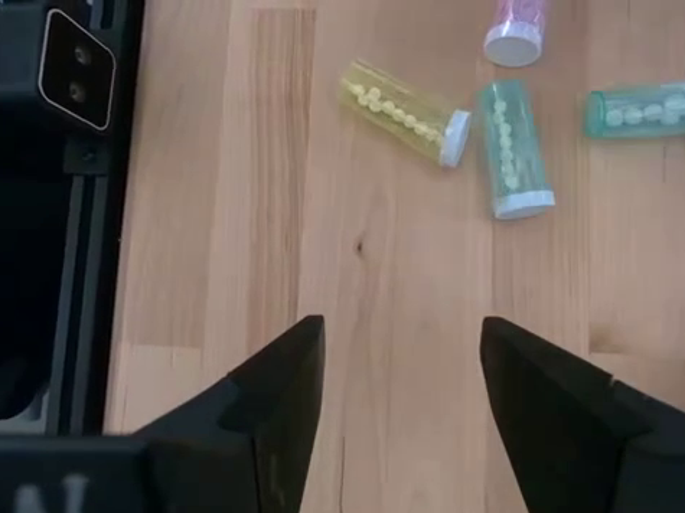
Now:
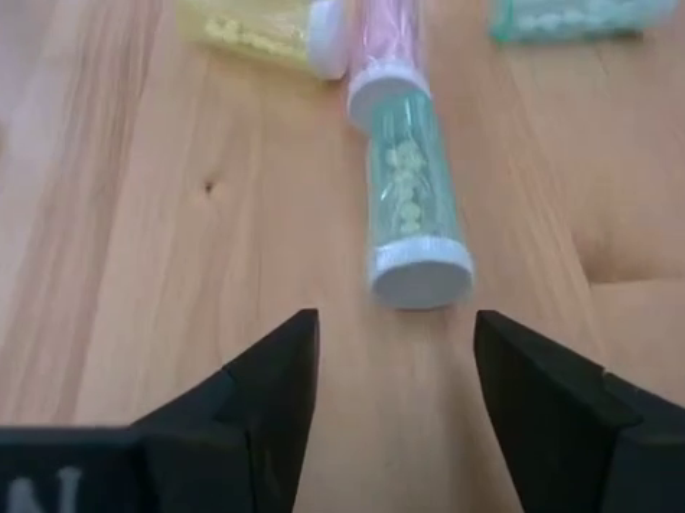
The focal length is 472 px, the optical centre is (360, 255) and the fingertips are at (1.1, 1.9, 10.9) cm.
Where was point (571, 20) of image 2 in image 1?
[651, 116]
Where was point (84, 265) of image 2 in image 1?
[286, 294]
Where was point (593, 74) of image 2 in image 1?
[654, 172]
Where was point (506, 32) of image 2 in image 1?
[596, 126]
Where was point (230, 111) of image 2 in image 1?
[373, 179]
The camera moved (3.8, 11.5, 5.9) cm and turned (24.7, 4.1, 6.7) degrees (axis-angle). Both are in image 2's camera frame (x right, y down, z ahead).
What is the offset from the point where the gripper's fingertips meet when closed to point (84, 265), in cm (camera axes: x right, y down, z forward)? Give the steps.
In image 1: (286, 294)
Lens distortion: small
With the camera's turn undone = (286, 294) rotated by (-24.7, -4.1, -6.7) degrees = (256, 536)
Shift in y = 536 - 265 = 271 px
Pixels from centre = 536 - 255 = 281 px
Depth = (focal length · move down - pixels from centre · move ahead) / shift = (472 · 11.5 - 281 · 5.9) / 271 = (5428 - 1657.9) / 271 = 3770.1 / 271 = 13.9 cm
Right of the camera = (x - centre x) · depth / focal length = (84 - 360) · 13.9 / 472 = -8.1 cm
Down from the camera = (y - centre y) · depth / focal length = (265 - 255) · 13.9 / 472 = 0.3 cm
Offset = (right, down, depth) - fingertips = (-8.1, 0.3, 13.9) - (1.1, 1.9, 10.9) = (-9.2, -1.6, 3.0) cm
Would closing now pinch that exact spot? no
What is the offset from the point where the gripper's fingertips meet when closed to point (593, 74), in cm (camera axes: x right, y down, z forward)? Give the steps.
In image 1: (654, 172)
Lens distortion: small
With the camera's turn undone = (654, 172) rotated by (-24.7, -4.1, -6.7) degrees = (610, 347)
Shift in y = 347 - 74 = 273 px
Pixels from centre = 347 - 255 = 92 px
Depth = (focal length · move down - pixels from centre · move ahead) / shift = (472 · 11.5 - 92 · 5.9) / 273 = (5428 - 542.8) / 273 = 4885.2 / 273 = 17.9 cm
Right of the camera ≈ 8.9 cm
Down from the camera ≈ -7.0 cm
Offset = (right, down, depth) - fingertips = (8.9, -7.0, 17.9) - (1.1, 1.9, 10.9) = (7.8, -8.9, 7.0) cm
Would closing now pinch that exact spot? no
